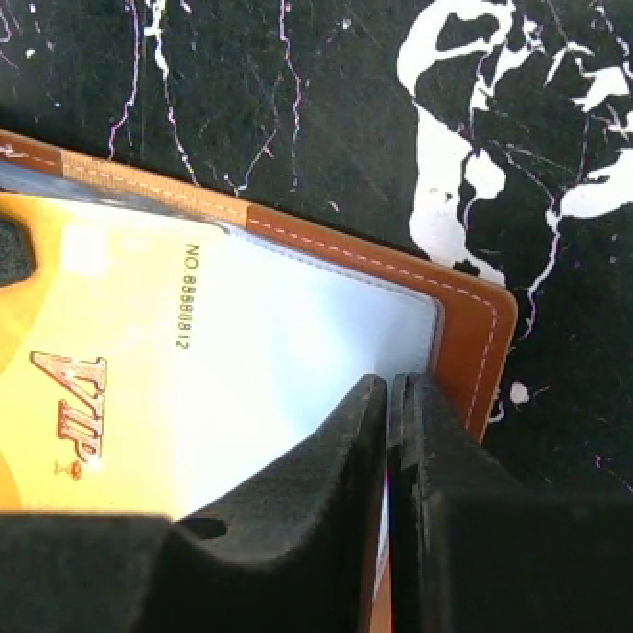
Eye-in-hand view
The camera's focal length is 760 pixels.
Would pulling the wallet at (478,313) toward the yellow VIP card at (77,380) mean dragging it to the right in the image?
Answer:
no
Where would you grab the yellow VIP card at (77,380), its left or right side, to pull it in toward the middle of the image?
Answer:
right
